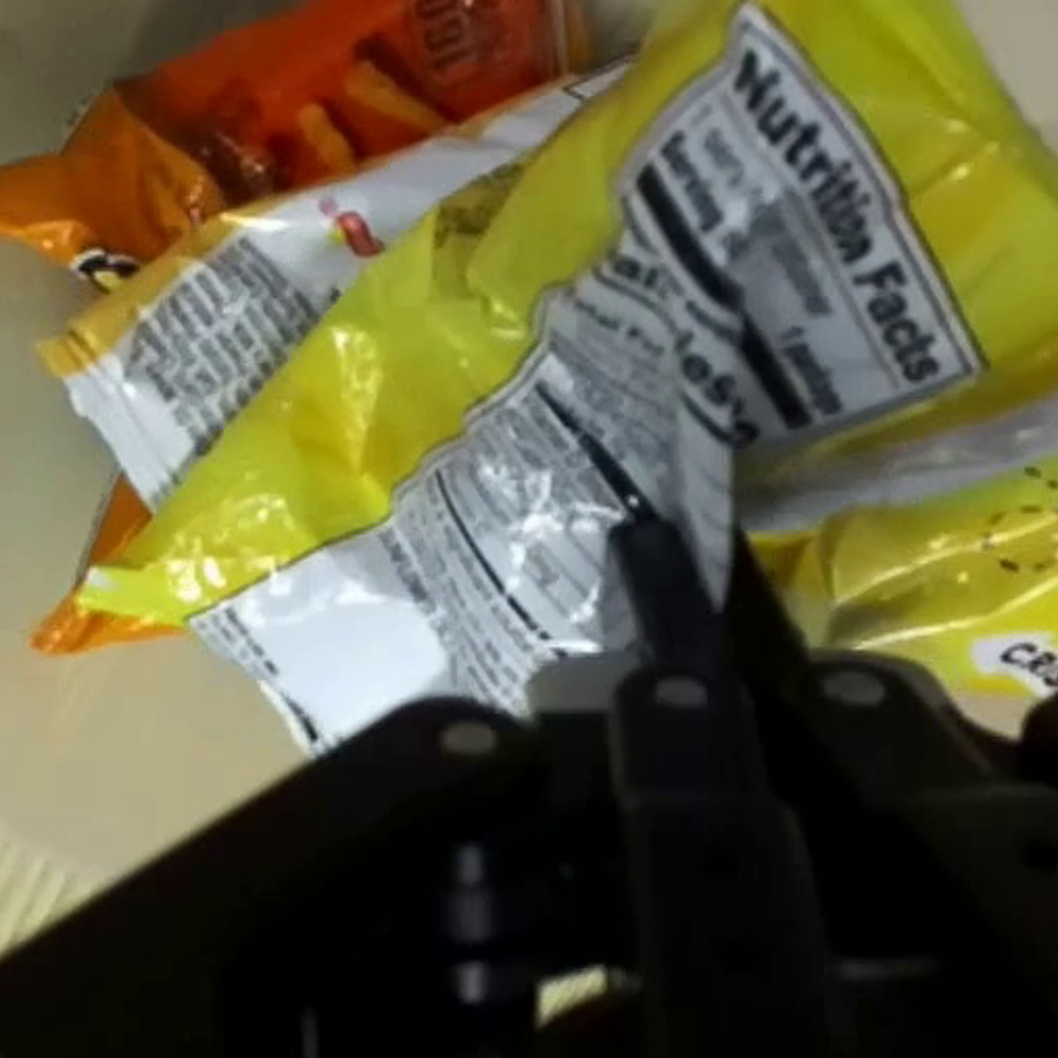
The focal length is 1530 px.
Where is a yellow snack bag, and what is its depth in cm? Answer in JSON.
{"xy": [794, 257], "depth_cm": 15.0}
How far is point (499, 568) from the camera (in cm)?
17.0
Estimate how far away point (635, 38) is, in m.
0.262
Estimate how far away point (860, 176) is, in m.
0.144
